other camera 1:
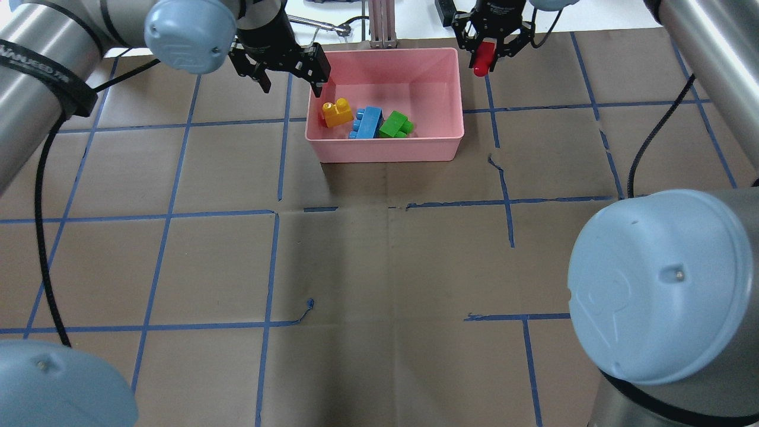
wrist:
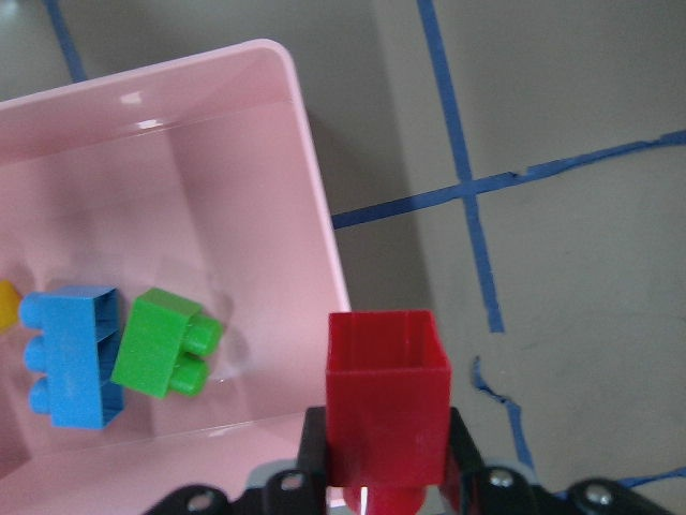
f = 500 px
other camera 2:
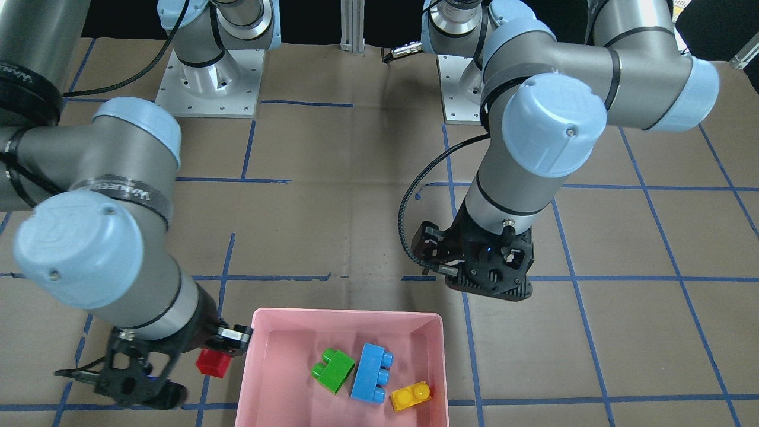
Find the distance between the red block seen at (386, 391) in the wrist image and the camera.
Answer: 12.5 cm
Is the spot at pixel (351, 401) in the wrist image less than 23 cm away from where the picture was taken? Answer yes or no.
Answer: Yes
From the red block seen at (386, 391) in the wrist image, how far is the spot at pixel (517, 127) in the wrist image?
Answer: 25.9 cm
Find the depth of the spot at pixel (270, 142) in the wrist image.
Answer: 33.8 cm
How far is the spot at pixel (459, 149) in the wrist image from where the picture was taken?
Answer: 33.4 cm
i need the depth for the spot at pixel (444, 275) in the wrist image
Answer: 34.8 cm
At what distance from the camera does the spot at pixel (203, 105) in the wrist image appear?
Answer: 31.3 cm
